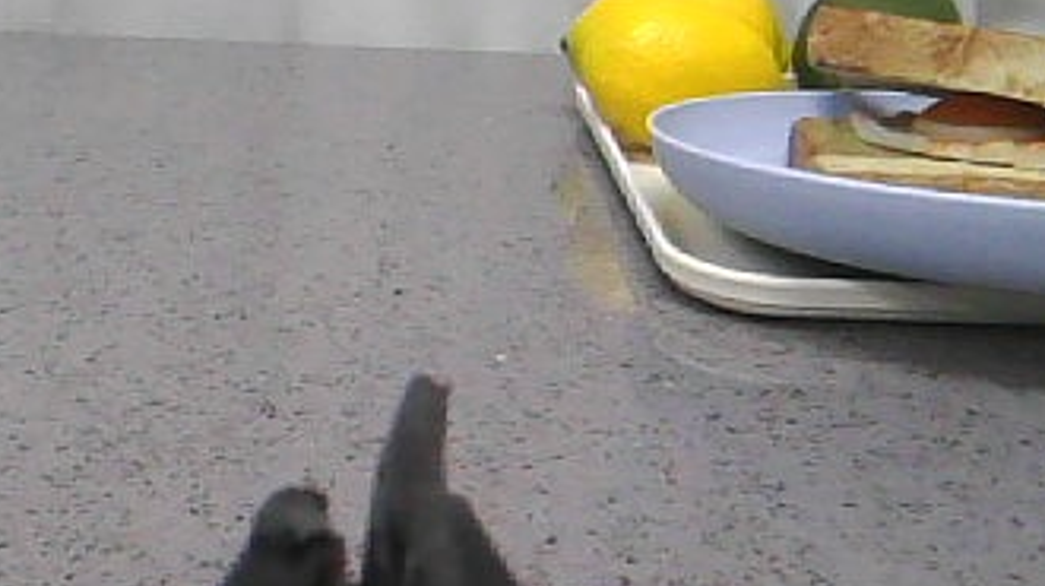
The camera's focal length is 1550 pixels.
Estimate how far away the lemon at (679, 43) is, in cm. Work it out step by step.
Actual size ≈ 8.4 cm
Endpoints: (585, 90), (770, 0)
Apparent size = √((770 − 585)² + (90 − 0)²) = 206 px
Depth = focal length × actual size ÷ apparent size = 1550 × 8.4 ÷ 206 = 63.2 cm
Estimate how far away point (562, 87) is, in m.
0.72
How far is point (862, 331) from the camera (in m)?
0.45
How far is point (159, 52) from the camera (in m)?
0.75
